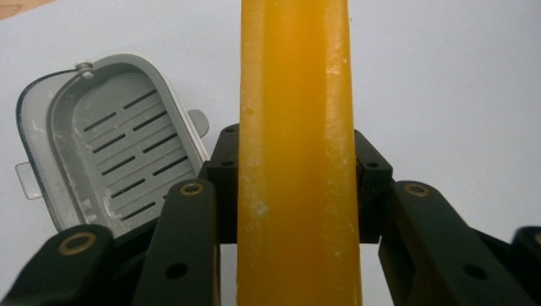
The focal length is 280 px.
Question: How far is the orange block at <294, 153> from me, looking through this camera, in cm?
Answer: 7.5

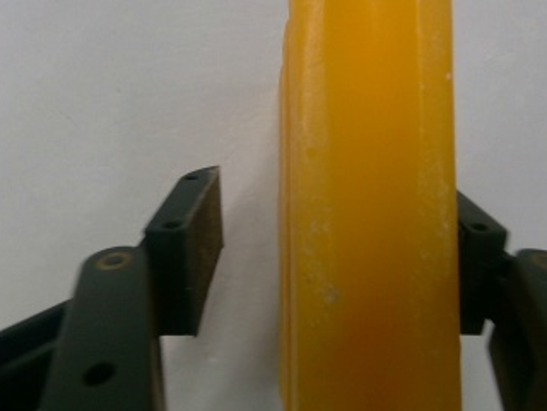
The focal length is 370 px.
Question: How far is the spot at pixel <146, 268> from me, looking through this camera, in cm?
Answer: 7.3

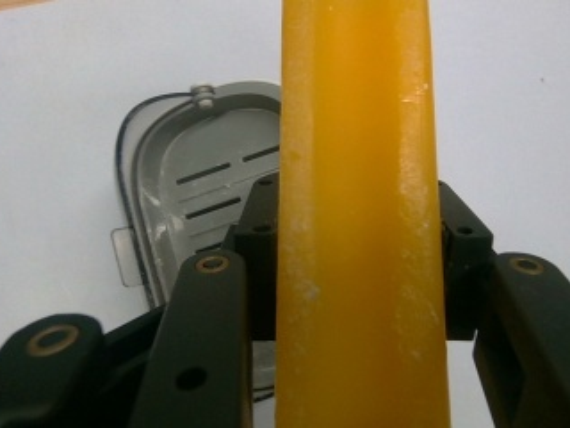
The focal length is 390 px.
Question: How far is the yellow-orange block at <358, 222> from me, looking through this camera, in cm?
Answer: 7.4

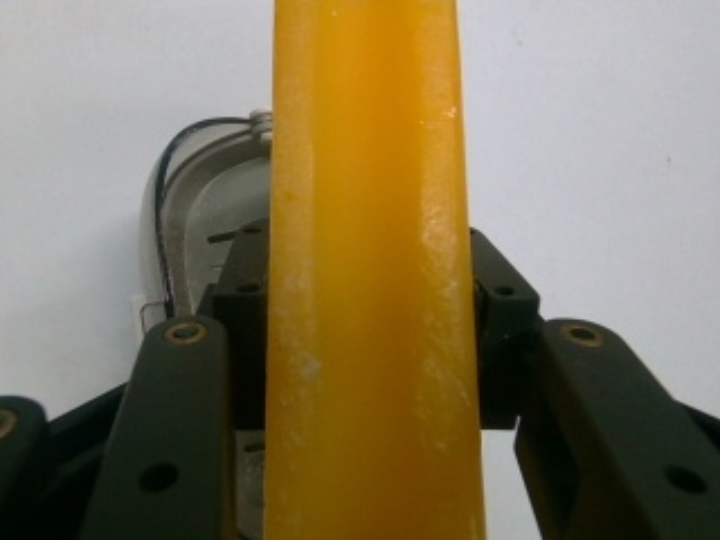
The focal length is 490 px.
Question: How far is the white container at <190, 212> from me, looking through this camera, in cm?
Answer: 15.1

